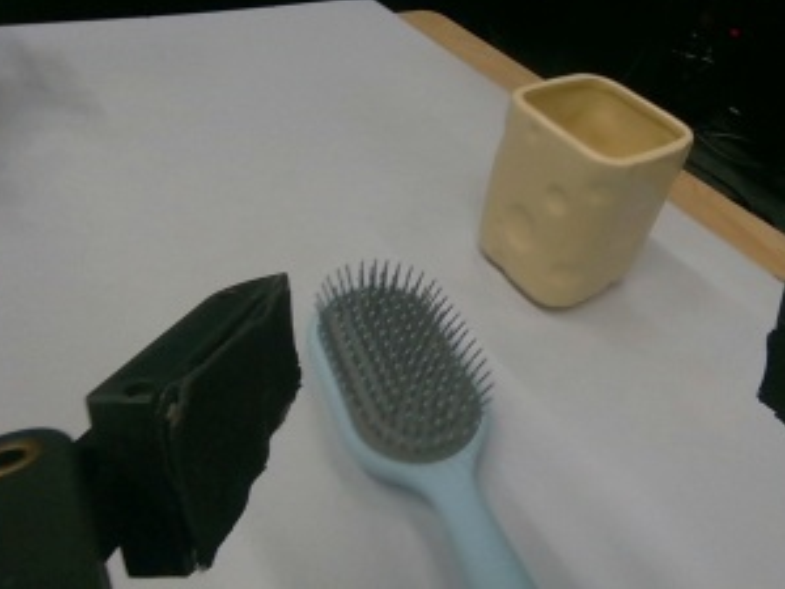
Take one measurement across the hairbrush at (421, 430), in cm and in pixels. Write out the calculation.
Actual size ≈ 6.5 cm
Edge pixels: (349, 449), (488, 414)
Apparent size = √((488 - 349)² + (449 - 414)²) = 143 px
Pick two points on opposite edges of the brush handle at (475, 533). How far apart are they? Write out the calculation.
Actual size ≈ 1.9 cm
Edge pixels: (452, 546), (494, 524)
Apparent size = √((494 - 452)² + (546 - 524)²) = 47 px
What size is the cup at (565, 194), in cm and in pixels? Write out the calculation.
Actual size ≈ 13.6 cm
Edge pixels: (520, 288), (619, 85)
Apparent size = √((619 - 520)² + (288 - 85)²) = 226 px
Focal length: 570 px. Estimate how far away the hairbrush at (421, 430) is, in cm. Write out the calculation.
Distance from the camera = focal length × actual size / apparent size = 570 × 6.5 / 143 = 25.9 cm
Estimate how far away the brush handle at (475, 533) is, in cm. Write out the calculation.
Distance from the camera = focal length × actual size / apparent size = 570 × 1.9 / 47 = 23.0 cm
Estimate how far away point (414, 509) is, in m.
0.245
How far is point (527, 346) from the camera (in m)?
0.323
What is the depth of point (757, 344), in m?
0.357
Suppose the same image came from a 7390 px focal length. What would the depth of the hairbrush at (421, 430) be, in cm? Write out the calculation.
Distance from the camera = focal length × actual size / apparent size = 7390 × 6.5 / 143 = 335.9 cm
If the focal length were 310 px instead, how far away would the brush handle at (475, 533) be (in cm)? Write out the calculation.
Distance from the camera = focal length × actual size / apparent size = 310 × 1.9 / 47 = 12.5 cm
